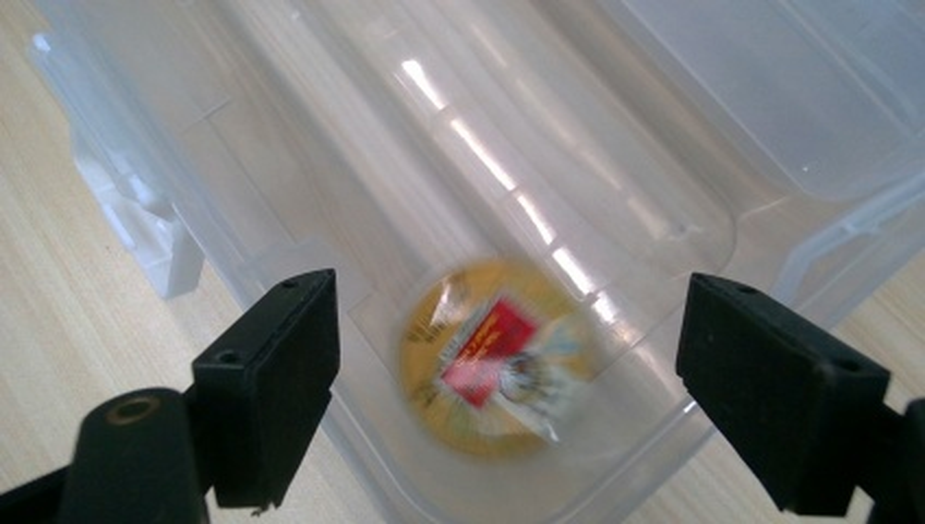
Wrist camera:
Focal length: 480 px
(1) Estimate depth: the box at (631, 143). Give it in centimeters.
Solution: 23.7 centimeters.
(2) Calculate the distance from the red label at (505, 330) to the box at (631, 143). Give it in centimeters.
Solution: roughly 11.5 centimeters
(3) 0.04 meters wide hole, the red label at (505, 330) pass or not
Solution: yep
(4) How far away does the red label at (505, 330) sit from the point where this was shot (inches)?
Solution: Roughly 8.3 inches.
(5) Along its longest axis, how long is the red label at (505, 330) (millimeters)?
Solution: I'd guess 44 millimeters.
